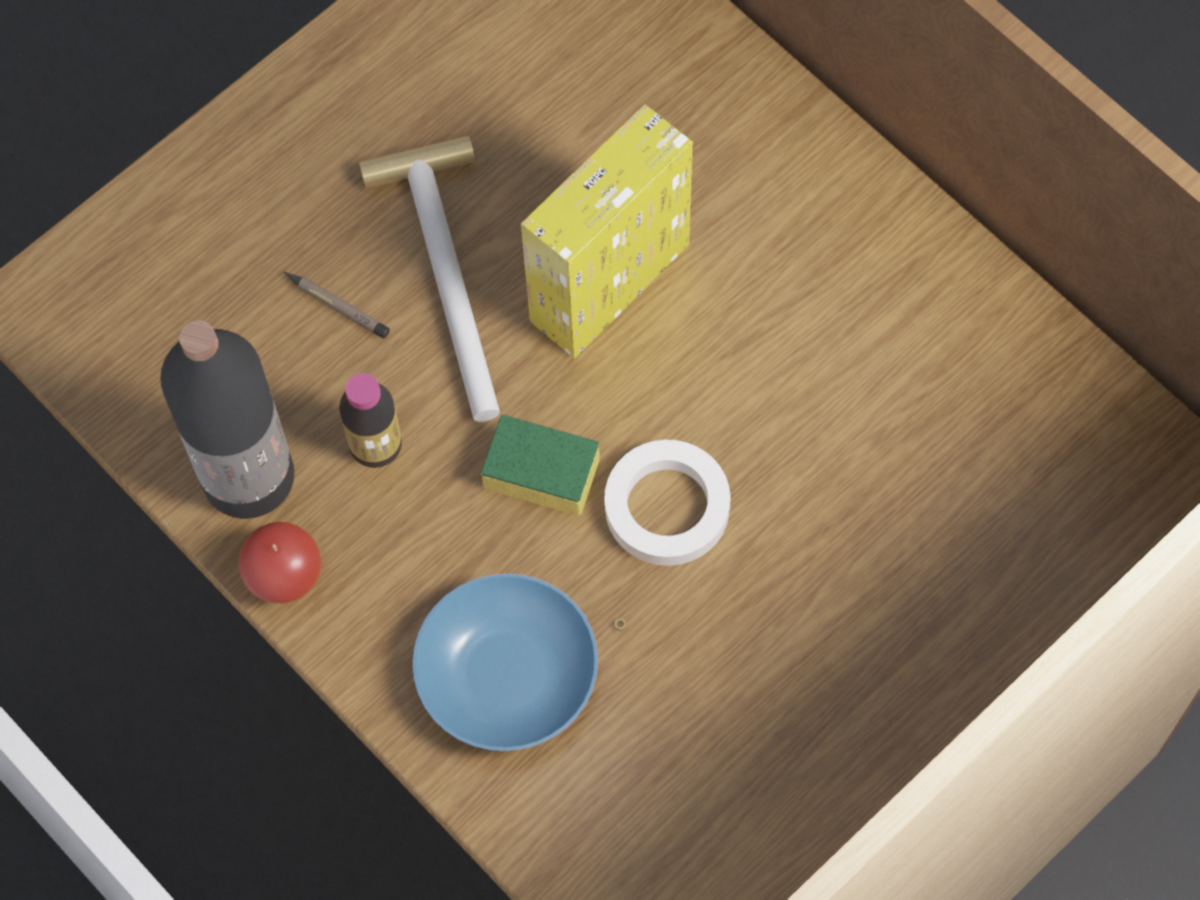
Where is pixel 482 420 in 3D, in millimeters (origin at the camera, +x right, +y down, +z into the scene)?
(-111, -28, 2559)

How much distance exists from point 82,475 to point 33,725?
33.3cm

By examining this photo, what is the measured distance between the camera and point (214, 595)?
3.393 meters

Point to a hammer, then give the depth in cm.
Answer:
[442, 254], 260.2 cm

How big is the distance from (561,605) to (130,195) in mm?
611

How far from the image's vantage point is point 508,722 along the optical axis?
244.5cm

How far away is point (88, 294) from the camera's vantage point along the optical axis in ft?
8.597

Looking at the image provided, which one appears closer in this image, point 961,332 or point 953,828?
point 953,828

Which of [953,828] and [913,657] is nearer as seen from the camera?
[953,828]

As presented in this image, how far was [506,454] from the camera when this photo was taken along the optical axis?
250.6 centimetres

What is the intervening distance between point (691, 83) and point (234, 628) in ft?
3.445

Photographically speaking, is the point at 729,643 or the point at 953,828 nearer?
the point at 953,828

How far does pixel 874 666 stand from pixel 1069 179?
18.71 inches

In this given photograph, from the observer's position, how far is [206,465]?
2.416m

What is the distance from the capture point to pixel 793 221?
2.638 meters

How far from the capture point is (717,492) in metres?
2.507

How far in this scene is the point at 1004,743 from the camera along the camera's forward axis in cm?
205.6

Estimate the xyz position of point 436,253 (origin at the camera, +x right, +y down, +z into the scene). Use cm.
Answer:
(-15.7, -18.9, 260.5)
